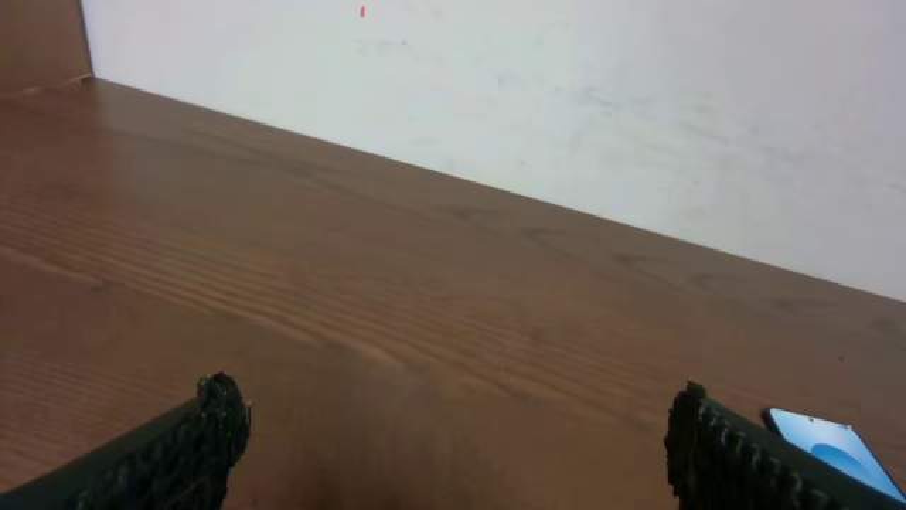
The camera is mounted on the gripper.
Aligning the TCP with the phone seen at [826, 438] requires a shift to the right.
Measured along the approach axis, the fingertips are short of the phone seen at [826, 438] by 7.2 in.
